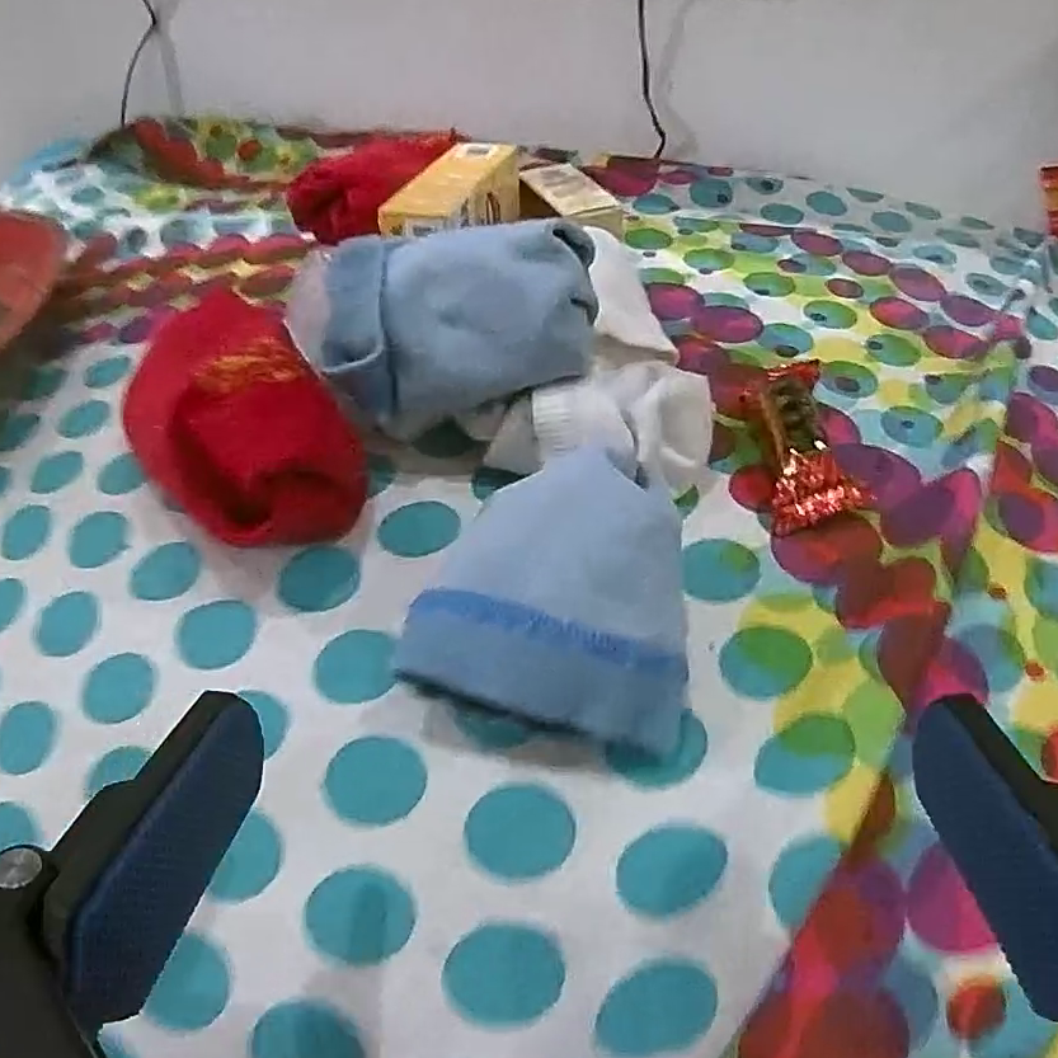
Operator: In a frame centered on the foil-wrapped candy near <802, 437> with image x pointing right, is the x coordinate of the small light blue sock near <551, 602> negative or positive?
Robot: Negative
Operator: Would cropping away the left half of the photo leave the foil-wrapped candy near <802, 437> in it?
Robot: Yes
